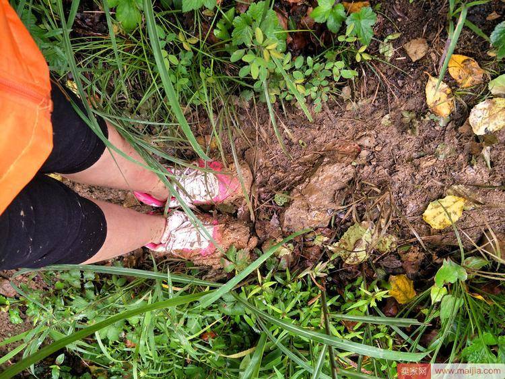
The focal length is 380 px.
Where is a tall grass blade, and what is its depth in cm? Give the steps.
Position in the image: (119, 272)
Opposite edges: (16, 272), (222, 284)
Span in pixels = √((222 − 16)² + (284 − 272)²) = 206 px
True span ≈ 33.5 cm
Distance from the camera = focal length × true span ÷ span in pixels = 380 × 33.5 ÷ 206 = 61.8 cm
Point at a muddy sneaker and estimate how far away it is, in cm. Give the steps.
Position in the image: (205, 185)
Opposite edges: (136, 197), (252, 177)
Span in pixels = √((252 − 136)² + (197 − 177)²) = 118 px
True span ≈ 24.0 cm
Distance from the camera = focal length × true span ÷ span in pixels = 380 × 24.0 ÷ 118 = 77.3 cm
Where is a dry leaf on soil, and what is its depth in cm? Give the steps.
Position in the image: (353, 243)
Opposite edges: (342, 259), (367, 224)
Span in pixels = √((367 − 342)² + (259 − 224)²) = 43 px
True span ≈ 8.2 cm
Distance from the camera = focal length × true span ÷ span in pixels = 380 × 8.2 ÷ 43 = 72.5 cm
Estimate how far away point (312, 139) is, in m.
0.72
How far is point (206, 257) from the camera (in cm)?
77.7
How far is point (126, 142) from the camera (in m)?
0.66
